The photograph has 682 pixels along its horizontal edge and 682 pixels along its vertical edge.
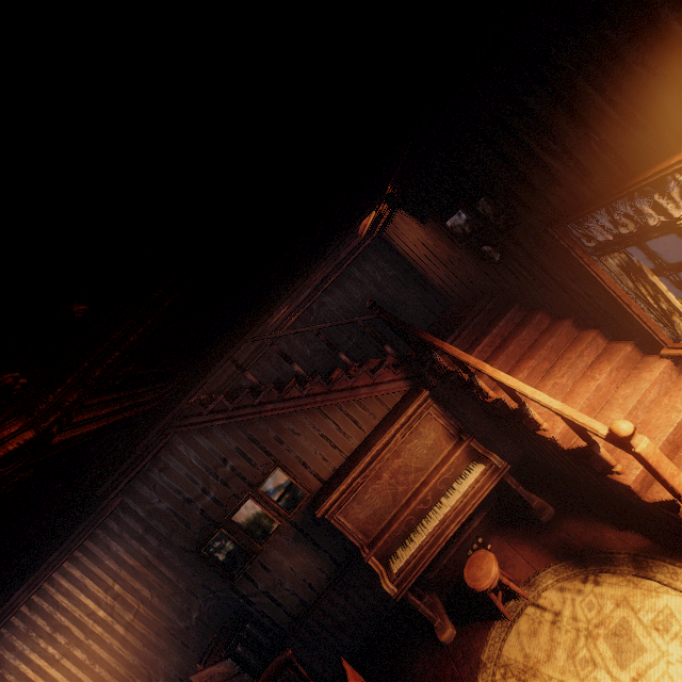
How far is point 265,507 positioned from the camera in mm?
4520

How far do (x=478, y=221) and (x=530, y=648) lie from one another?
4.14m

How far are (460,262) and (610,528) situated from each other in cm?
338

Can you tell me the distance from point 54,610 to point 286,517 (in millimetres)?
4378

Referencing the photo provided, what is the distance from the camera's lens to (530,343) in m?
4.15

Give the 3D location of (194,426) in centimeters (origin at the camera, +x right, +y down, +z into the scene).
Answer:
(-191, 112, 443)

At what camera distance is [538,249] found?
11.5ft

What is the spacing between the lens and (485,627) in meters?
3.48

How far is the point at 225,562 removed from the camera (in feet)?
14.6

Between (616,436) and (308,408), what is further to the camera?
(308,408)

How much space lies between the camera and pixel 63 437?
201 centimetres

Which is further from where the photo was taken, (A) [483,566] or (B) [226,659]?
(B) [226,659]

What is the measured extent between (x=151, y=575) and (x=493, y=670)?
17.1 feet

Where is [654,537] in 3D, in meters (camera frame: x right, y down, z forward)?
(2.69, 1.68, 2.92)

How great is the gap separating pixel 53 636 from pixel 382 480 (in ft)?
19.8

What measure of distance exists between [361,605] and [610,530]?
320cm

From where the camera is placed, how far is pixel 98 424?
92.4 inches

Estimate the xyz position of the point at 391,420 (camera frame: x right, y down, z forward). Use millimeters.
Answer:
(649, 1018, 4371)

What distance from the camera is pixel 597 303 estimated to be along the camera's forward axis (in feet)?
11.4

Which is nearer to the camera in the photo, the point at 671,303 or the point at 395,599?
the point at 671,303

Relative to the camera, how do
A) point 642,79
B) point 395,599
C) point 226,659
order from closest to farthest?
point 642,79
point 395,599
point 226,659

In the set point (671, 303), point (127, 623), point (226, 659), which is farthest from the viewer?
point (127, 623)

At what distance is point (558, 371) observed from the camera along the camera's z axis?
144 inches
